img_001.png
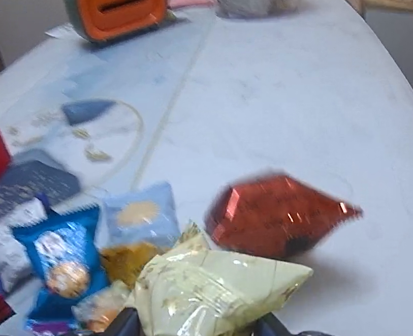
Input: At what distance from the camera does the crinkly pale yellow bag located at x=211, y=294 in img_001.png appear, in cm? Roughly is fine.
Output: about 12 centimeters
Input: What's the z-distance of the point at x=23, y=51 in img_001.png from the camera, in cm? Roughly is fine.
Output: about 131 centimeters
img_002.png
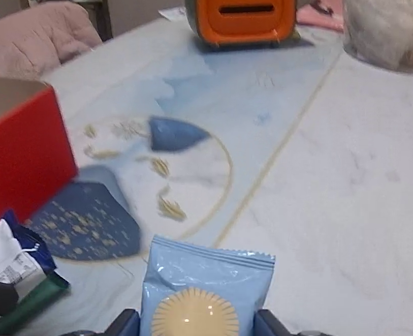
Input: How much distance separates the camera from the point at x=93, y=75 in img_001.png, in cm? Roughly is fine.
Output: about 61 centimeters
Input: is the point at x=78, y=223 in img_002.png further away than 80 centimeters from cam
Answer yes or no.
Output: no
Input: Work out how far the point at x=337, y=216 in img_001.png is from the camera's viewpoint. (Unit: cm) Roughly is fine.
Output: about 20 centimeters
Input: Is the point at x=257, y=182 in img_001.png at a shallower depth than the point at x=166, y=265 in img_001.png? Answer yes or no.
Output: no
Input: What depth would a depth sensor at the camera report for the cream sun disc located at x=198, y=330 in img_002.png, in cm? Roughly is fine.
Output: about 13 centimeters
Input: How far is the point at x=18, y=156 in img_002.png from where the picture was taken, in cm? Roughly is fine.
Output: about 32 centimeters
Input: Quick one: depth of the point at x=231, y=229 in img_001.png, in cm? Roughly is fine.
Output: about 20 centimeters
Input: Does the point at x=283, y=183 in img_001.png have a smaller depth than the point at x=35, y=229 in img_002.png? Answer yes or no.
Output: yes
